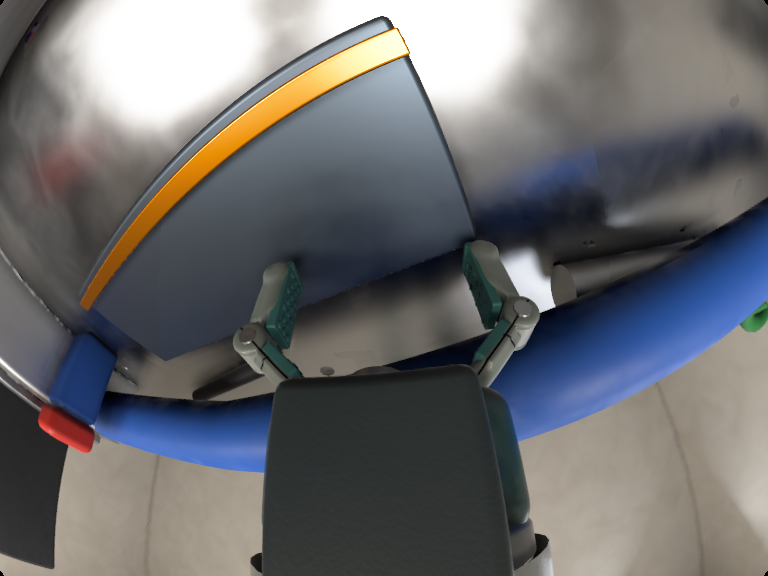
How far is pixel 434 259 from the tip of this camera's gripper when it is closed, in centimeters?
4.0

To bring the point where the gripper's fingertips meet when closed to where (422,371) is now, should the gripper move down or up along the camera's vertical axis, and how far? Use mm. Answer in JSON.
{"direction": "down", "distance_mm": 22}

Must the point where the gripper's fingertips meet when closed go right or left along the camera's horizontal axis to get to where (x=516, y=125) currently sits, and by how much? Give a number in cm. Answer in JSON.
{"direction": "right", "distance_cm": 5.6}

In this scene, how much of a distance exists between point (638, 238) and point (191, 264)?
10.69 inches

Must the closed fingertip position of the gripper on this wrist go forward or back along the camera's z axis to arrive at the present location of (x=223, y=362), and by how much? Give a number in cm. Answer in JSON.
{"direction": "forward", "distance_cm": 9.9}

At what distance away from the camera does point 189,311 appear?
0.147 m

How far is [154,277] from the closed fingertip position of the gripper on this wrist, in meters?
0.127

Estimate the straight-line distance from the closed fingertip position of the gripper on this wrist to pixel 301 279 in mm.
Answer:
41

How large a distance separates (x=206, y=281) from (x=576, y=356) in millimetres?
178

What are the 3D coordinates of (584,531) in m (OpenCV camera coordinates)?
(1.696, 2.060, 1.366)

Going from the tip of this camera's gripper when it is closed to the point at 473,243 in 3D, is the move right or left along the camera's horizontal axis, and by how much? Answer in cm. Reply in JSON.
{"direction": "right", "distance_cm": 3.8}

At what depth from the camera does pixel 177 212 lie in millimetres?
100

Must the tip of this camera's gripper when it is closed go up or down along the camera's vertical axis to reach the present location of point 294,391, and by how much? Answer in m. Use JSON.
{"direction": "down", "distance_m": 0.026}

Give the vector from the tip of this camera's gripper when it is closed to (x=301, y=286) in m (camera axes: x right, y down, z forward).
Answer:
(-0.034, 0.010, 0.002)

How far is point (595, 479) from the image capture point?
5.426 ft

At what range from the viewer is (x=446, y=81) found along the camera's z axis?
84 mm

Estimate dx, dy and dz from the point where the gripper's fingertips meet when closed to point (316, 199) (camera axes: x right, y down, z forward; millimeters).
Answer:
(-24, -23, -16)

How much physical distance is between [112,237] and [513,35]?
0.205m

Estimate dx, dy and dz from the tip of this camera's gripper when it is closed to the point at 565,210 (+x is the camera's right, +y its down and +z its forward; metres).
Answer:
(0.097, -0.030, 0.007)

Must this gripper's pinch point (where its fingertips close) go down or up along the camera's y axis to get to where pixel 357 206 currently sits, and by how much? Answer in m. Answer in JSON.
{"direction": "up", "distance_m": 0.021}
